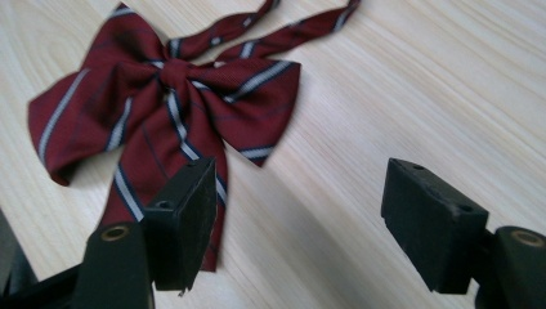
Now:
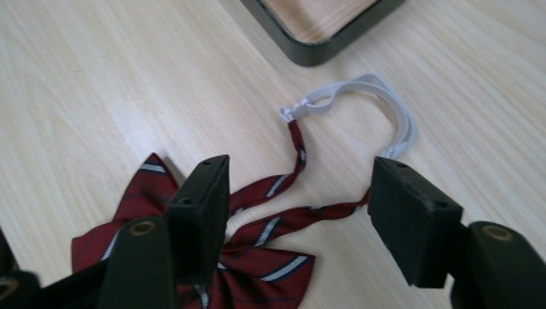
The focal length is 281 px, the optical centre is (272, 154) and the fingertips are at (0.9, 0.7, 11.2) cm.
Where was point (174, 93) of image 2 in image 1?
out of view
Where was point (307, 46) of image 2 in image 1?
out of view
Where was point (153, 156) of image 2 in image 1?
[123, 5]
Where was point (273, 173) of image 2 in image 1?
[244, 9]
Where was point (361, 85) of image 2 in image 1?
out of view
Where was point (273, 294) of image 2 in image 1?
[258, 112]
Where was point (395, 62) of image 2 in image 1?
out of view
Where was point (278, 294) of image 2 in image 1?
[264, 109]
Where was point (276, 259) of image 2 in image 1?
[257, 64]
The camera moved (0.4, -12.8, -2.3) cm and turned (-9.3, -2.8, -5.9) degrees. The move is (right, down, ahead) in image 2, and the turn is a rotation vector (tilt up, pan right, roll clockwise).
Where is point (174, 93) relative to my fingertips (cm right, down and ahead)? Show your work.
Match in image 1: out of view, so can't triangulate
Depth: about 19.3 cm
Right of the camera = (x - centre x) * depth / focal length = (174 - 272) * 19.3 / 281 = -6.7 cm
Down from the camera = (y - centre y) * depth / focal length = (93 - 154) * 19.3 / 281 = -4.2 cm
From the fingertips = (right, down, depth) - fingertips = (-6.7, -4.2, 19.3) - (0.9, 0.7, 11.2) = (-7.6, -4.9, 8.1) cm
Between the fingers? no
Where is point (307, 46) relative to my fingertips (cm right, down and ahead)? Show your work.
Match in image 1: out of view, so can't triangulate
Depth: about 15.5 cm
Right of the camera = (x - centre x) * depth / focal length = (307 - 272) * 15.5 / 281 = 1.9 cm
Down from the camera = (y - centre y) * depth / focal length = (46 - 154) * 15.5 / 281 = -6.0 cm
From the fingertips = (right, down, depth) - fingertips = (1.9, -6.0, 15.5) - (0.9, 0.7, 11.2) = (1.0, -6.7, 4.3) cm
Between the fingers? no
